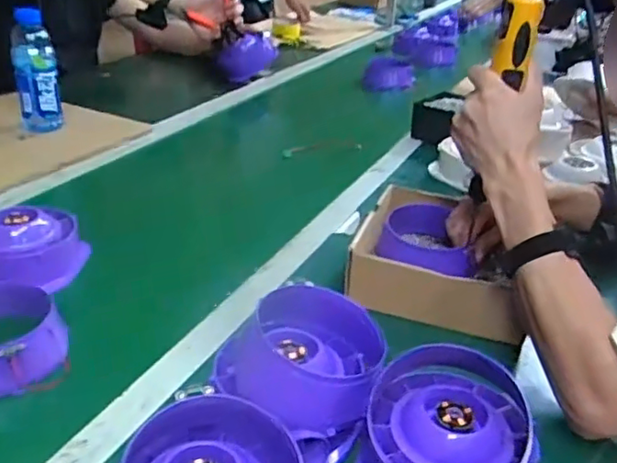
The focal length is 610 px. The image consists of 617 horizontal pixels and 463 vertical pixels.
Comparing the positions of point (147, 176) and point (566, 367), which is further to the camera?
point (147, 176)

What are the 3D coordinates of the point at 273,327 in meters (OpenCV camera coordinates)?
(-0.031, 0.083, 0.531)

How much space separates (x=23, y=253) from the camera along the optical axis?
2.298 ft

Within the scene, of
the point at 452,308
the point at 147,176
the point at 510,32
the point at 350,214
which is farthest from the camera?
the point at 147,176

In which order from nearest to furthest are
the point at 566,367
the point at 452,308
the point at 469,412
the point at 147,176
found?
the point at 469,412 → the point at 566,367 → the point at 452,308 → the point at 147,176

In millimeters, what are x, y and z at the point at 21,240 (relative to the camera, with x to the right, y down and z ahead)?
(-332, 10, 707)

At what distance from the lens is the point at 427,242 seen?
0.807m

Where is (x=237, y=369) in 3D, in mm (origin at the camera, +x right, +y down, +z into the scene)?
(-59, 114, 504)

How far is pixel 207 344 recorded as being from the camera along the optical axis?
0.631 meters

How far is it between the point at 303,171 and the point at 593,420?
2.873ft

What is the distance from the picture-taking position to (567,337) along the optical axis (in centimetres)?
51.2

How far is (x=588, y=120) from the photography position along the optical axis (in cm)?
126.1

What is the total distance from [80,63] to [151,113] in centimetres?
20.5

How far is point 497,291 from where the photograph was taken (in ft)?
1.994

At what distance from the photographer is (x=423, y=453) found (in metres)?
0.456

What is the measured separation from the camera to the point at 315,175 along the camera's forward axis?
4.225 ft

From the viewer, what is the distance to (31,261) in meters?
0.703

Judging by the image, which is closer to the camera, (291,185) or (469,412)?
(469,412)

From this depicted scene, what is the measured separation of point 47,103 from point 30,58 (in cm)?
7.7

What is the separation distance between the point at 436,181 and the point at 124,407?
65.4 cm

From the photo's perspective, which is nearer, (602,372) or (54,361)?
(602,372)

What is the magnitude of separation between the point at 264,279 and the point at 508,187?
0.304 m
